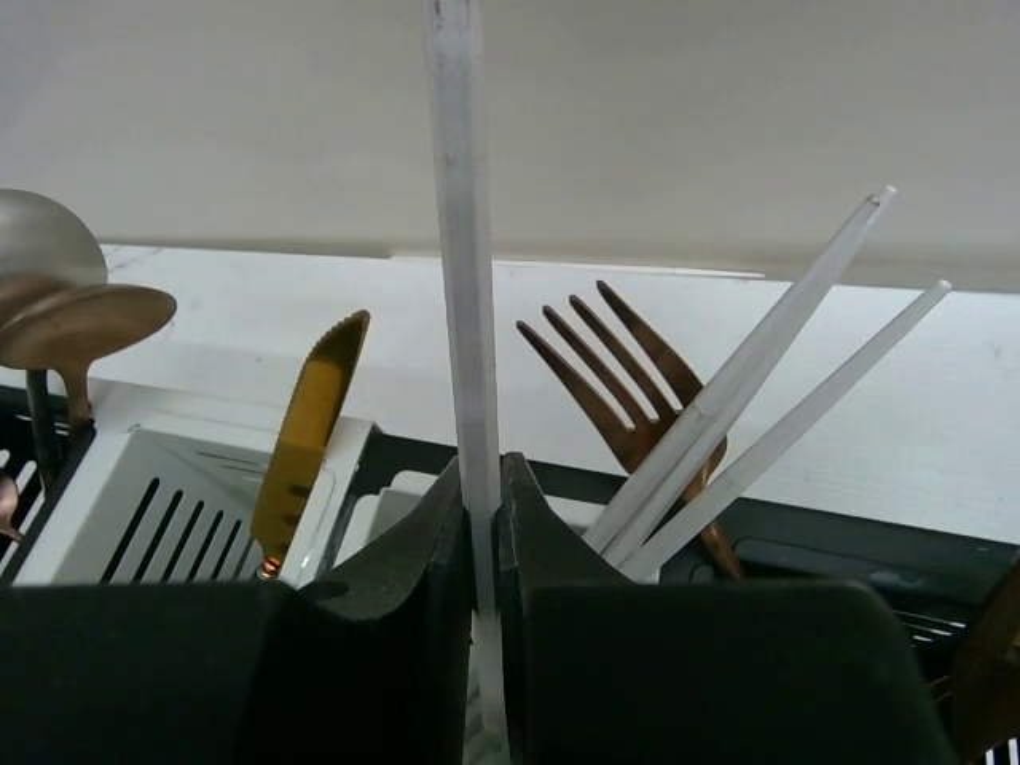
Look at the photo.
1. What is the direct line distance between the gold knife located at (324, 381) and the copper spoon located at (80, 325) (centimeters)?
Just about 7.9 centimeters.
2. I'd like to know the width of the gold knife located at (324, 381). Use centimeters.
I'd put it at 1.4 centimeters.
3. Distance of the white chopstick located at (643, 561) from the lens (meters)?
0.152 meters from the camera.
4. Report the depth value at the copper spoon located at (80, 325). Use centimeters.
Roughly 18.2 centimeters.
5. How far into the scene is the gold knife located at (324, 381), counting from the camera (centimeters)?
Depth: 16.8 centimeters.
